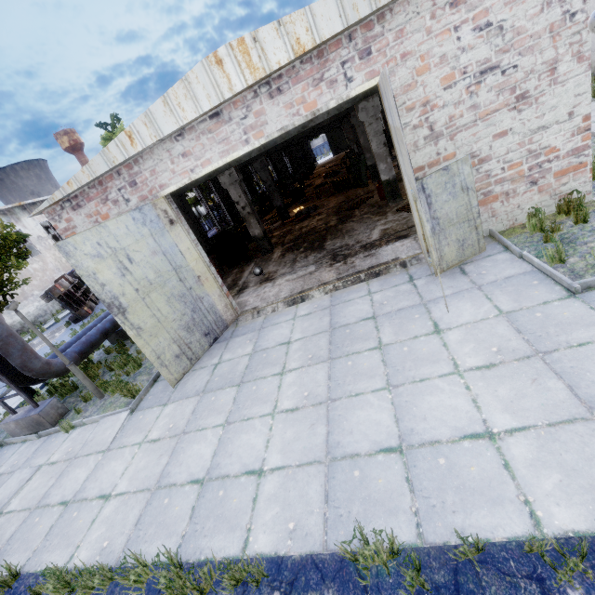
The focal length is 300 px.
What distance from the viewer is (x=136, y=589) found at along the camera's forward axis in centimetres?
359

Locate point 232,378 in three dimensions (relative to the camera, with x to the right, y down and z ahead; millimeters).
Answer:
(-1424, 1793, 6559)

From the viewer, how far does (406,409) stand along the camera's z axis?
13.5 feet

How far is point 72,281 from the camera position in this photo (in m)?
22.4

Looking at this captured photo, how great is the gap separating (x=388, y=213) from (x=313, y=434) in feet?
31.0

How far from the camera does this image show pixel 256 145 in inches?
265

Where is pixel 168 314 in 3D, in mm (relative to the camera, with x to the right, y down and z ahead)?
(-3119, 417, 7207)

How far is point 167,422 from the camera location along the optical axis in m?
6.21

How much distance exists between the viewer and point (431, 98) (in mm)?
5980

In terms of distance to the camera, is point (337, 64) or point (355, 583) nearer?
point (355, 583)

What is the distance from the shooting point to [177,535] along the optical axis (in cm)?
396

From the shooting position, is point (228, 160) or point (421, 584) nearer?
point (421, 584)

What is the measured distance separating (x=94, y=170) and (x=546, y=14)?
9.67 m

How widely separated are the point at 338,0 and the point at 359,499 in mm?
7773

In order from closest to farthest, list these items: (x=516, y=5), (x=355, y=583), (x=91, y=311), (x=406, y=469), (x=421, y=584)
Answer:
(x=421, y=584), (x=355, y=583), (x=406, y=469), (x=516, y=5), (x=91, y=311)

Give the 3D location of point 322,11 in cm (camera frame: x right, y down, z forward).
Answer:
(44, -514, 535)

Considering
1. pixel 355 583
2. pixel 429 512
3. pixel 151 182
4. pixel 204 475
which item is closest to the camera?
pixel 355 583

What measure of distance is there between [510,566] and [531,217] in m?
6.39

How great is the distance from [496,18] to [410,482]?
25.2ft

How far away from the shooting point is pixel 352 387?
487cm

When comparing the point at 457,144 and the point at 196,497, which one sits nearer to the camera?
the point at 196,497

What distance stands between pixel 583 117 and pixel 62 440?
1363 cm

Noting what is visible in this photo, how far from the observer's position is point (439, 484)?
318 cm
